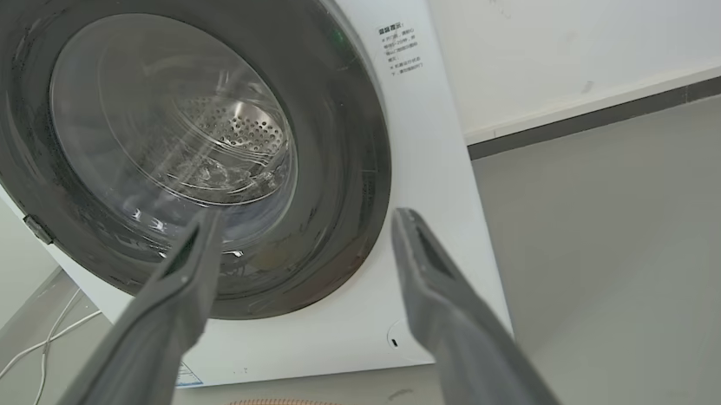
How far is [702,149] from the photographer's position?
2.981 feet

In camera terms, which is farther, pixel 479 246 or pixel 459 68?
pixel 459 68

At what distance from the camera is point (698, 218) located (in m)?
0.79

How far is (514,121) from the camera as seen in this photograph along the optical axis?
1.08m

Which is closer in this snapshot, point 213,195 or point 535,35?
point 213,195

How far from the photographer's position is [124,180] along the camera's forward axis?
546 mm

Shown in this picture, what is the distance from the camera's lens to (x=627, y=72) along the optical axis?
1005 mm

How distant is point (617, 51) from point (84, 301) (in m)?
1.57

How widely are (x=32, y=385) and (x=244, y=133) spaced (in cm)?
101.7

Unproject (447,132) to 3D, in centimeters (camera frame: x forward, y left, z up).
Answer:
(44.8, -8.5, 7.1)

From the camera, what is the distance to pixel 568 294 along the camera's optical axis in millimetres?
746

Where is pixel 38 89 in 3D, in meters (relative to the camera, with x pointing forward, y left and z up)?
(0.428, 0.358, 0.126)

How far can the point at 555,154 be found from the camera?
1.05 m

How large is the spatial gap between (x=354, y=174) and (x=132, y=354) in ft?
1.19

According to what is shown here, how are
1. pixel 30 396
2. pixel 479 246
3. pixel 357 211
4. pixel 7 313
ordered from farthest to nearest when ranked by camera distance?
pixel 7 313
pixel 30 396
pixel 479 246
pixel 357 211

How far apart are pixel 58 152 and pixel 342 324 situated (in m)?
0.45

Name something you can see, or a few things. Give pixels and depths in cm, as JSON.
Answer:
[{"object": "door", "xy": [9, 131], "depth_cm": 44.5}]

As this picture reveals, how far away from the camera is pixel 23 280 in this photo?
1198mm
